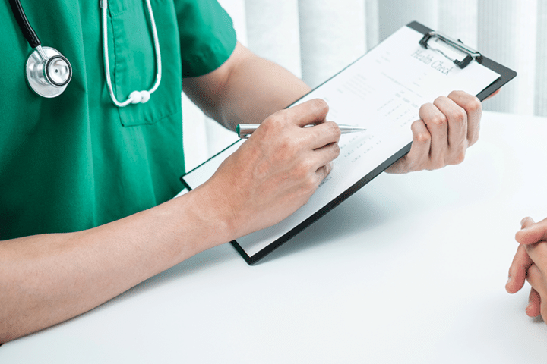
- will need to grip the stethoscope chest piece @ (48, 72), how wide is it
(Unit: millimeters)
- 42 millimetres
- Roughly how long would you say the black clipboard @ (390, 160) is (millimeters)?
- 306 millimetres
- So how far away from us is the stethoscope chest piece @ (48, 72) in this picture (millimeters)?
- 663 millimetres
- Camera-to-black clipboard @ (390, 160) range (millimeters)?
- 695 millimetres
